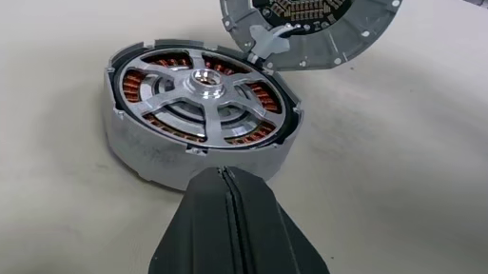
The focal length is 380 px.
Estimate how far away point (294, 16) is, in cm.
19.0
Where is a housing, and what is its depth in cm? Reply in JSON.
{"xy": [198, 120], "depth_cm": 15.9}
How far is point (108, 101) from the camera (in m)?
0.157
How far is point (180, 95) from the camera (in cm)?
16.4
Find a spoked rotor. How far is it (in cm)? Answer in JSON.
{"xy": [206, 93], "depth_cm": 16.8}
